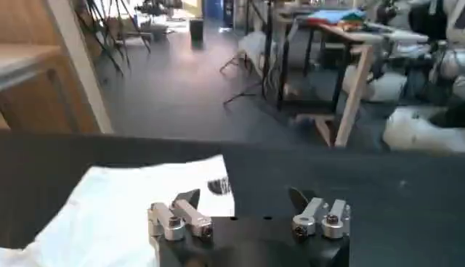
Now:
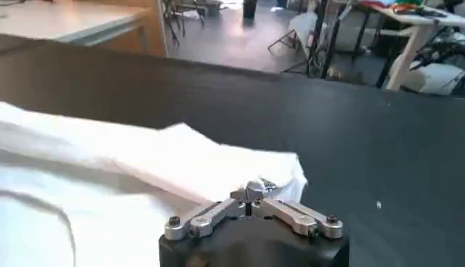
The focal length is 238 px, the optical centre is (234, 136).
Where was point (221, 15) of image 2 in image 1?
[168, 40]
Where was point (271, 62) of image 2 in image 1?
[224, 85]
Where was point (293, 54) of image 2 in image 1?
[246, 75]
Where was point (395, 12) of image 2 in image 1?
[345, 31]
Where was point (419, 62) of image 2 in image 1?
[371, 76]
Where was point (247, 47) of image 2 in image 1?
[198, 71]
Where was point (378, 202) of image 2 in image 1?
out of view
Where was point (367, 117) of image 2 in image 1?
[389, 233]
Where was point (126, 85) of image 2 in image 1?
out of view
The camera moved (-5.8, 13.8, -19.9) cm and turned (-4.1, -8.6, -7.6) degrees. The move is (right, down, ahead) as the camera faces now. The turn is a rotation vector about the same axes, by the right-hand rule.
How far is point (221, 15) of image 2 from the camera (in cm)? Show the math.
In image 1: (168, 40)
Lens distortion: small
With the camera's turn undone = (168, 40) rotated by (4.1, 8.6, 7.6) degrees = (218, 17)
Disparity in x = 218 - 221 = -3 px, too small to triangulate
Depth: about 504.7 cm
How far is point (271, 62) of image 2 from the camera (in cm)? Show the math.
In image 1: (224, 85)
Lens distortion: small
With the camera's turn undone = (224, 85) rotated by (4.1, 8.6, 7.6) degrees = (268, 68)
Disparity in y = 68 - 62 = 6 px, too small to triangulate
Depth: about 302.1 cm
